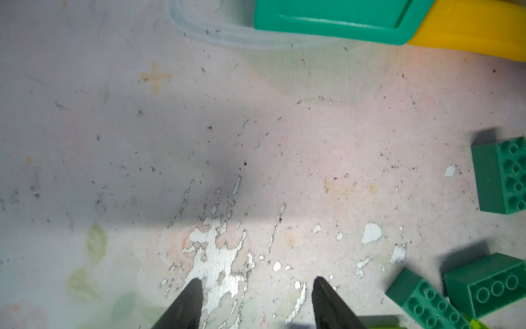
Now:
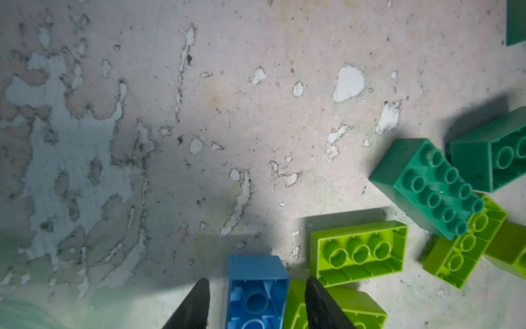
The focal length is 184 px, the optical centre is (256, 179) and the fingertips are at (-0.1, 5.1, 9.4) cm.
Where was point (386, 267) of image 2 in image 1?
out of view
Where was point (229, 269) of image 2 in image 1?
out of view
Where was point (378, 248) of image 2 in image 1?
out of view
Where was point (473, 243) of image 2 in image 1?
out of view
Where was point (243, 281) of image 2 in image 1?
out of view
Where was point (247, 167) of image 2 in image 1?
[305, 280]
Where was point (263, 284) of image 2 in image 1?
out of view
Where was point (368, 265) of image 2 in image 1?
out of view
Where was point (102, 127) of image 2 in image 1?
[230, 254]
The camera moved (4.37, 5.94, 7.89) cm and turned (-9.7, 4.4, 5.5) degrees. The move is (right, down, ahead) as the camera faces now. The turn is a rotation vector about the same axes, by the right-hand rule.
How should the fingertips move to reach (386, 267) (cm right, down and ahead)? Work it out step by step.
In image 1: out of view, so can't triangulate
Estimated depth ~ 12.6 cm
Right of the camera ~ 8.9 cm
Down from the camera ~ 5.6 cm
Offset = (right, down, depth) - fingertips = (8.9, 5.6, 12.6) - (-0.1, 5.1, 9.4) = (9.0, 0.5, 3.2) cm
Between the fingers? no
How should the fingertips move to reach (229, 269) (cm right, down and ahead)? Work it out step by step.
In image 1: out of view, so can't triangulate
Estimated depth ~ 9.9 cm
Right of the camera ~ -1.5 cm
Down from the camera ~ 4.5 cm
Offset = (right, down, depth) - fingertips = (-1.5, 4.5, 9.9) - (-0.1, 5.1, 9.4) = (-1.4, -0.6, 0.5) cm
Between the fingers? maybe
